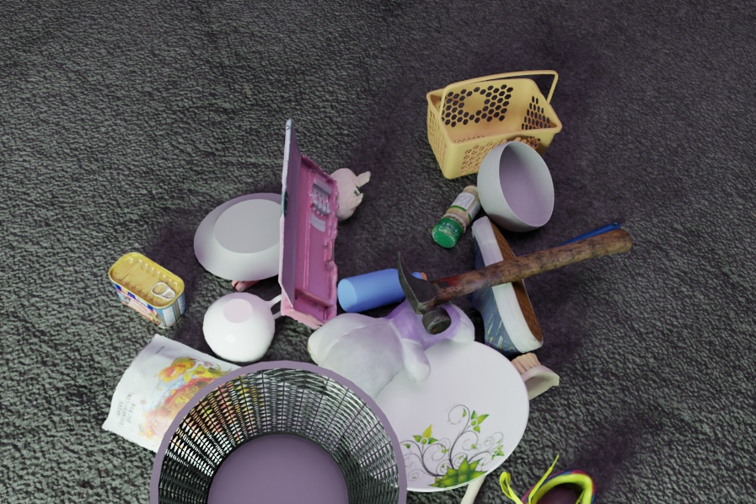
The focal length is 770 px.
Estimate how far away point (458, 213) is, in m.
1.13
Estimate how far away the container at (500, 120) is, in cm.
118.7
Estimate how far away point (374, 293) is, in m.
1.03
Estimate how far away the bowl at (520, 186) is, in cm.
115.2
